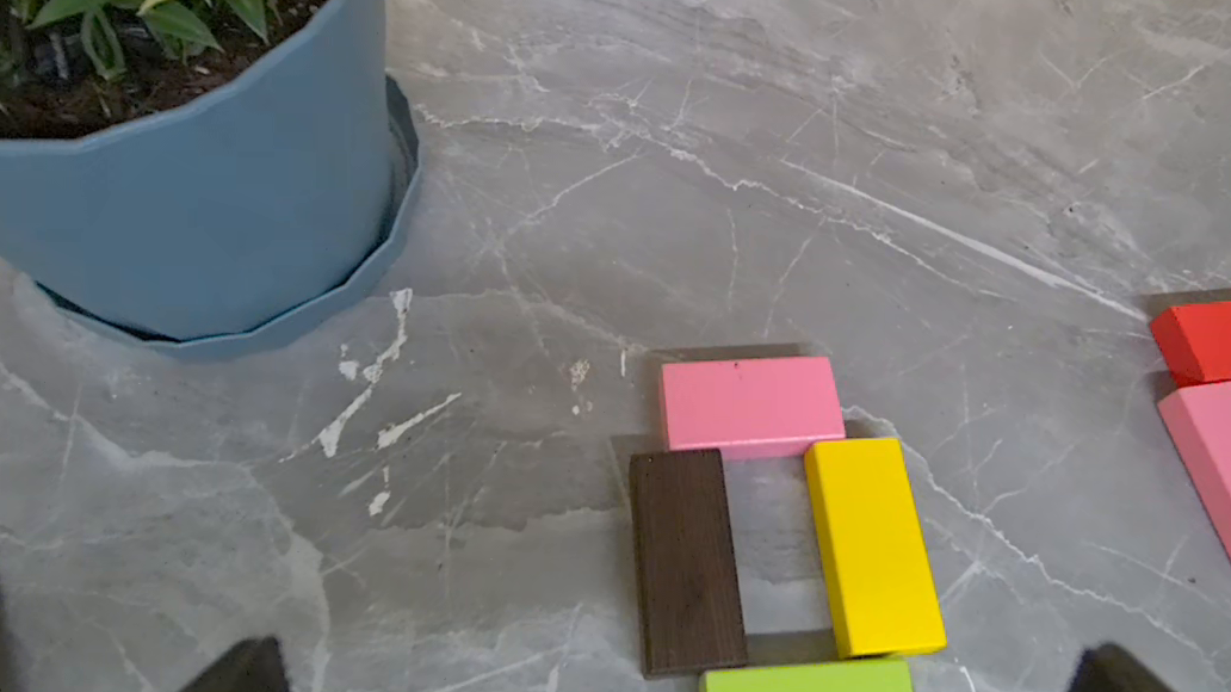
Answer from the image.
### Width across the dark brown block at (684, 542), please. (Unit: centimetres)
2.9 centimetres.

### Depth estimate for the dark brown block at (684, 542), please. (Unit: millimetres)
243 millimetres.

